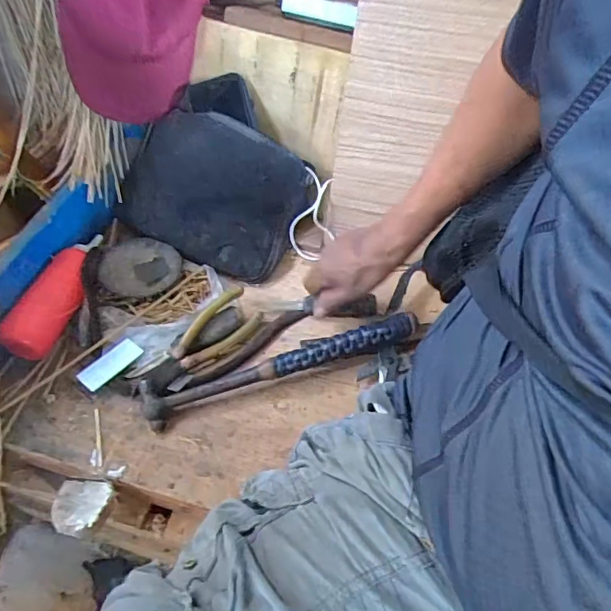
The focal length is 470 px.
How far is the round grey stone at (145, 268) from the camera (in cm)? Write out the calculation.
Edge pixels: (98, 269), (182, 269)
True span ≈ 10.5 cm
Span in pixels = 182 - 98 = 84 px
Distance from the camera = focal length · true span / span in pixels = 470 · 10.5 / 84 = 58.8 cm
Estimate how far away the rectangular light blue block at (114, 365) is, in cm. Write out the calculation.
Edge pixels: (82, 386), (136, 344)
True span ≈ 7.5 cm
Span in pixels = √((136 - 82)² + (386 - 344)²) = 68 px
Distance from the camera = focal length · true span / span in pixels = 470 · 7.5 / 68 = 51.8 cm
